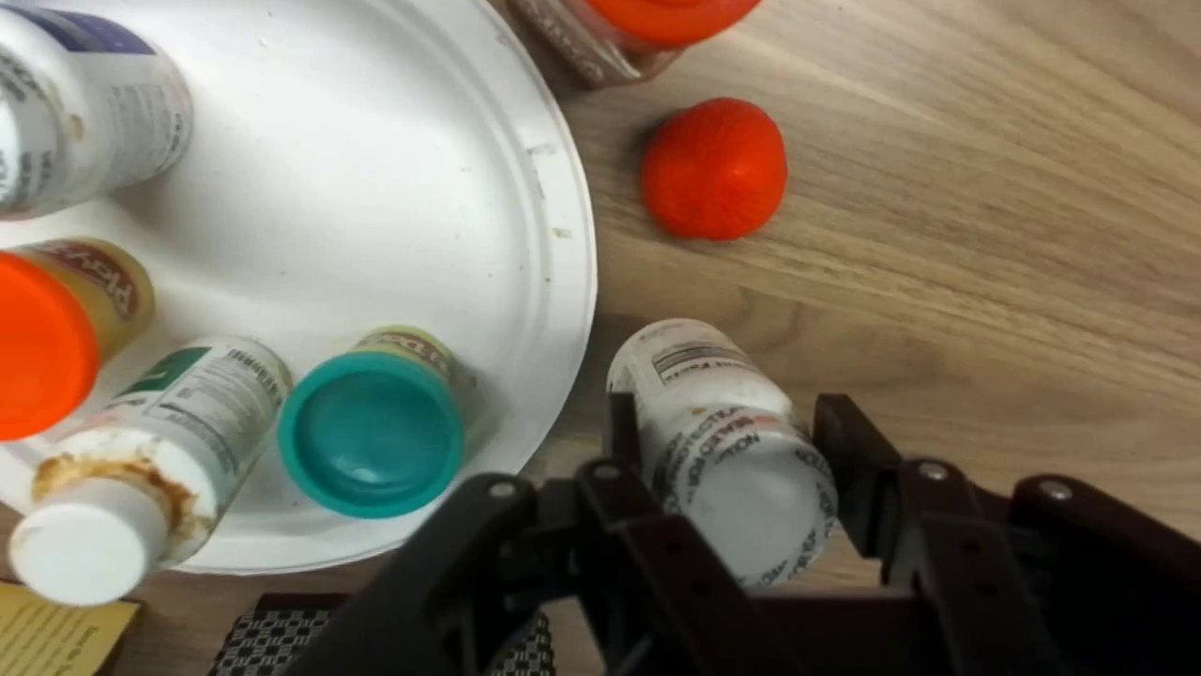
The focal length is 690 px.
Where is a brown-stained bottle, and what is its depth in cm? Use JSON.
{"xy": [220, 395], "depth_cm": 19.6}
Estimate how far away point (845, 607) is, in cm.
9.4
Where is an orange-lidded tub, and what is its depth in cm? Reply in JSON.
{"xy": [118, 292], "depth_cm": 20.3}
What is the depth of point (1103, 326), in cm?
28.8
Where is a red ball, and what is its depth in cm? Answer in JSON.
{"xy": [715, 171], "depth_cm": 19.6}
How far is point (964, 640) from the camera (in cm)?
7.7
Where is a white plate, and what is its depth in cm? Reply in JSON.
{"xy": [403, 178], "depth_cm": 22.5}
